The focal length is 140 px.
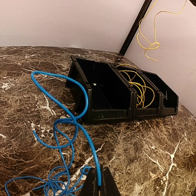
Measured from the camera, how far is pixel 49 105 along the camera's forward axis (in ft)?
0.96

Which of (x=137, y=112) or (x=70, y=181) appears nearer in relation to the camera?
(x=70, y=181)

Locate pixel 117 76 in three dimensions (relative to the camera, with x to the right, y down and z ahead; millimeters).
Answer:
(51, -55, 354)

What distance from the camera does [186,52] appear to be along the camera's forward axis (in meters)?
0.64

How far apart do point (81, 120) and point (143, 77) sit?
0.25 m

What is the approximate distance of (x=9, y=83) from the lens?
290mm

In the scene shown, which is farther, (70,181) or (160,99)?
(160,99)

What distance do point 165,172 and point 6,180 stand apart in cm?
31.1

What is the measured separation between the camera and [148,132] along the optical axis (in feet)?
1.16

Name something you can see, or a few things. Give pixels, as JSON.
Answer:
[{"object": "blue cable", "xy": [93, 150]}]

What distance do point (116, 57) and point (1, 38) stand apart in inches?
23.64

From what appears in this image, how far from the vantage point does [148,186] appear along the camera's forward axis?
8.73 inches

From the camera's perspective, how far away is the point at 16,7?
1.209 ft

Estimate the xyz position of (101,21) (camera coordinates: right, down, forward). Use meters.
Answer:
(0.017, -0.395, 0.656)

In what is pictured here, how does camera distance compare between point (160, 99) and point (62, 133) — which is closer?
point (62, 133)

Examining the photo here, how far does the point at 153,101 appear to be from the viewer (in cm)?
39.7

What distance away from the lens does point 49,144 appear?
0.22 meters

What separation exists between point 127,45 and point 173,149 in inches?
29.18
